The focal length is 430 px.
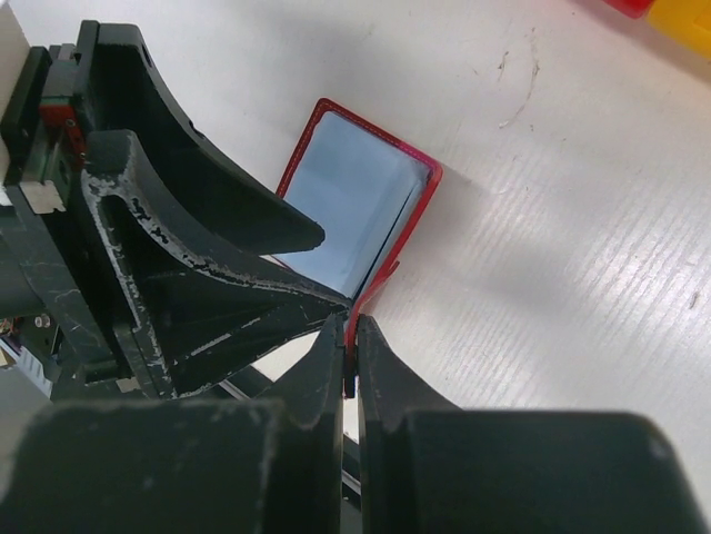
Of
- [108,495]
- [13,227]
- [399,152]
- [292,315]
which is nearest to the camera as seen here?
[108,495]

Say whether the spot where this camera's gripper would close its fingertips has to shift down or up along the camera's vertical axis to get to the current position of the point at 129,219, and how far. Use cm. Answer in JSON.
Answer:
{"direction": "up", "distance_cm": 3.2}

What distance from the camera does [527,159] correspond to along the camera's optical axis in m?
0.21

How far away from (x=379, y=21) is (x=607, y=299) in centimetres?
19.0

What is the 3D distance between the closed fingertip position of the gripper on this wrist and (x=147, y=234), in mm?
70

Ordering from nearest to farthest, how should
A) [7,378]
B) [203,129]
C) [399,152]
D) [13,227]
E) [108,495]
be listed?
1. [108,495]
2. [13,227]
3. [399,152]
4. [203,129]
5. [7,378]

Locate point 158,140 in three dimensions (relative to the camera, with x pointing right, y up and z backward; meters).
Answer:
(-0.075, 0.050, -0.163)

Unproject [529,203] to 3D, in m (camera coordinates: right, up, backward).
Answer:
(0.087, 0.035, -0.217)

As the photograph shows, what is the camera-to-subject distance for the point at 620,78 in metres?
0.20

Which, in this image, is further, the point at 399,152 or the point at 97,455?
the point at 399,152

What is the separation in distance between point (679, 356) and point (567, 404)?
0.179 feet

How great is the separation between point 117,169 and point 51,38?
0.37 m

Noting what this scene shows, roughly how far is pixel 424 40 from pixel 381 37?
26 mm

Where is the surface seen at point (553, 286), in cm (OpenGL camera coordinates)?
(9.9, -0.7, -21.6)

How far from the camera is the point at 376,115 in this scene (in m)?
0.25

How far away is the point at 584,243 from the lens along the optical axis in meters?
0.21

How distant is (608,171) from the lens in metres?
0.20

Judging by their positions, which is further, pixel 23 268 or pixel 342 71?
pixel 342 71

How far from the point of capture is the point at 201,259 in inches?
4.99

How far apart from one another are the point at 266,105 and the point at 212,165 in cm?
11.9

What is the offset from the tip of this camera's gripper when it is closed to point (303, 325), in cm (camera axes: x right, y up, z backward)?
(-2.1, -0.5, -3.5)

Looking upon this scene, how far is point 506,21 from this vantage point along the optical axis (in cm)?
21.3

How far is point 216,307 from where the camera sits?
15.7cm

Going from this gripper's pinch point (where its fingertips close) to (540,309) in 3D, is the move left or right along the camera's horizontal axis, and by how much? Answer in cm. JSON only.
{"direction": "right", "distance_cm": 9.5}

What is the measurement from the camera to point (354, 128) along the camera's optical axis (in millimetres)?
246

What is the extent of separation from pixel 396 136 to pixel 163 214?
16.0cm

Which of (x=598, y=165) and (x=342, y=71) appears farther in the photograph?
(x=342, y=71)
